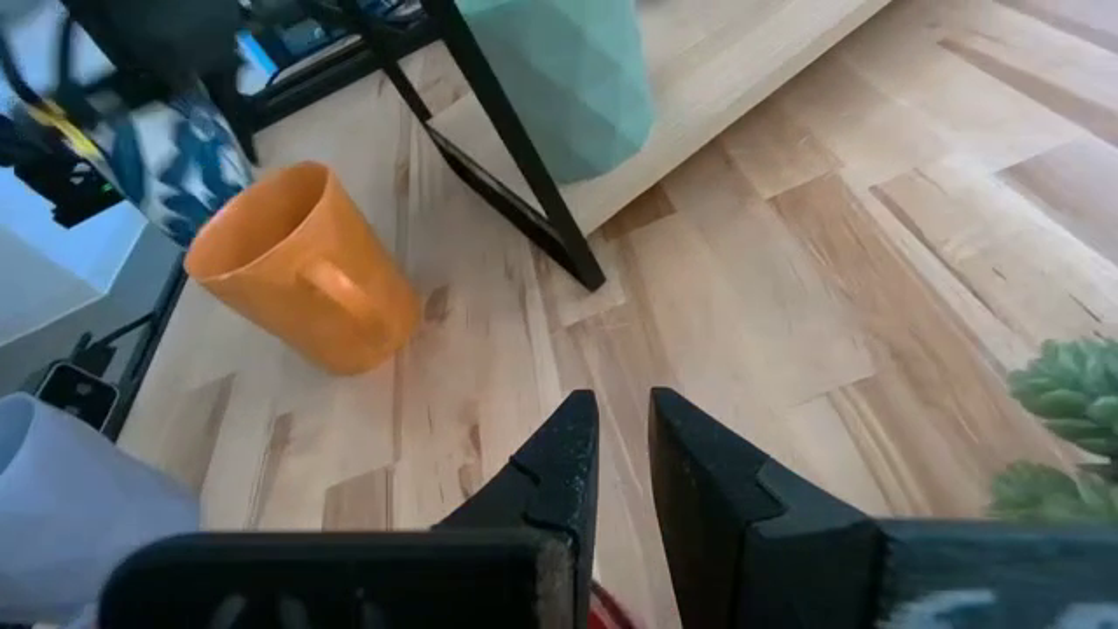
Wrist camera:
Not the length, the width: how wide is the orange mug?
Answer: about 3.0 in
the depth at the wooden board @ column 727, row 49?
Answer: about 12.8 in
